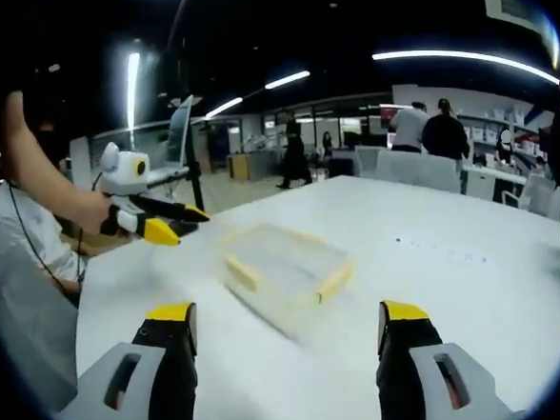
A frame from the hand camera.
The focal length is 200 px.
**Question:** Which lies at the greater depth: the spot at pixel (x=266, y=269) or the spot at pixel (x=348, y=94)?
**Answer:** The spot at pixel (x=348, y=94)

**Question:** Give the depth of the spot at pixel (x=182, y=121) relative to the camera.
**Answer:** 58.0 centimetres

**Question:** What depth does the camera see the spot at pixel (x=323, y=229) at?
**Answer:** 46.2 centimetres

**Question:** Please determine whether the spot at pixel (x=388, y=200) is closer to the camera than the spot at pixel (x=250, y=167).
**Answer:** Yes

**Question:** How far off is the spot at pixel (x=370, y=113) from whoever took this picture?
**Answer:** 425.0 centimetres

**Question:** Please give distance of the spot at pixel (x=266, y=269) from the spot at pixel (x=182, y=121).
**Answer:** 56.3 centimetres

**Question:** Give me the direct distance from the spot at pixel (x=370, y=113) to the spot at pixel (x=348, y=94).
**Answer:** 76.6 centimetres

